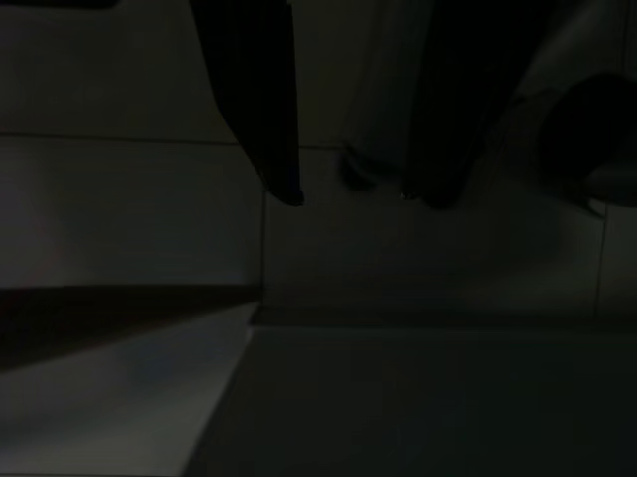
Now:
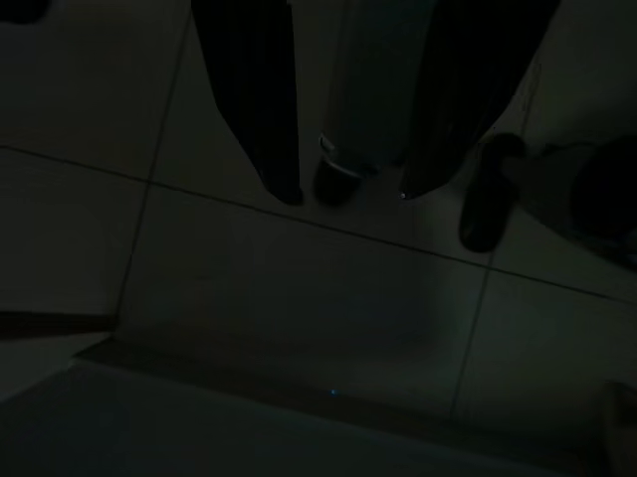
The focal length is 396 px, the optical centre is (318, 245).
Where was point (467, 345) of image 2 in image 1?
[605, 236]
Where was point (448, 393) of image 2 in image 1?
[592, 286]
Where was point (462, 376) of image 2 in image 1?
[604, 267]
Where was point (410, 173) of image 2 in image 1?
on the gripper
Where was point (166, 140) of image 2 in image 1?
hidden
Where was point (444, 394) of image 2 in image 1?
[589, 288]
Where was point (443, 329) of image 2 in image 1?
[579, 224]
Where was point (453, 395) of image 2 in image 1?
[598, 287]
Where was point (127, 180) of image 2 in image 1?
hidden
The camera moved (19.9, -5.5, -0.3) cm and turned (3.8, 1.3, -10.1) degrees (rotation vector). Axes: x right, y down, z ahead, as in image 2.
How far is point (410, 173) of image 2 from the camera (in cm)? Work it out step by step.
In image 1: it moves with the camera, so can't triangulate
Estimated depth ~ 8.9 cm
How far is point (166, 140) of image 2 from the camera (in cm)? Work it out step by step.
In image 1: hidden, so can't triangulate
Estimated depth ~ 63.2 cm
